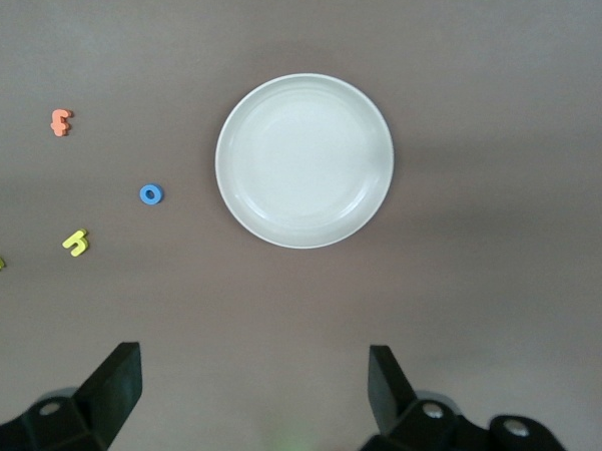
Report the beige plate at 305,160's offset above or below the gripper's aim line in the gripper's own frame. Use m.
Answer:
Up 0.085 metres
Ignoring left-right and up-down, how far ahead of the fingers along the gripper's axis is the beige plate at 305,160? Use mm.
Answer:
298 millimetres
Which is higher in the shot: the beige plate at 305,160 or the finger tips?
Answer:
The beige plate at 305,160
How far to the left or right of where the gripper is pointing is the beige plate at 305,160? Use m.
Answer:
Right 0.038 metres
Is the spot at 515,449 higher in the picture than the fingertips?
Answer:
No
